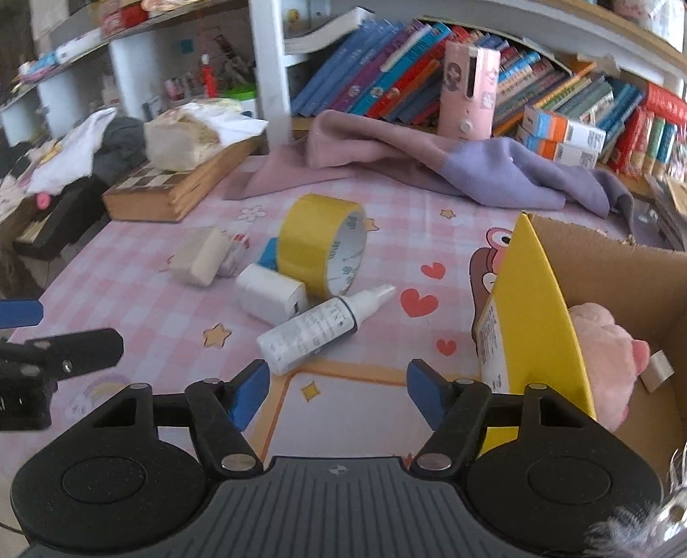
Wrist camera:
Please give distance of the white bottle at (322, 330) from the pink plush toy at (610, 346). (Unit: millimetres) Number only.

199

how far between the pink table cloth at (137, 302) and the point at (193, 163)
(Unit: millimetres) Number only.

200

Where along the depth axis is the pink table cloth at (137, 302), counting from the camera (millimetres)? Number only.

297

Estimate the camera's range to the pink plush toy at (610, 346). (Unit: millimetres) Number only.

155

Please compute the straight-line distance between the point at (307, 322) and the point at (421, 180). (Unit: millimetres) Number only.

285

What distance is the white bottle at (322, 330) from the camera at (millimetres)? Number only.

237

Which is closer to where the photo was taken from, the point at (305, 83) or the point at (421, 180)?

point at (421, 180)

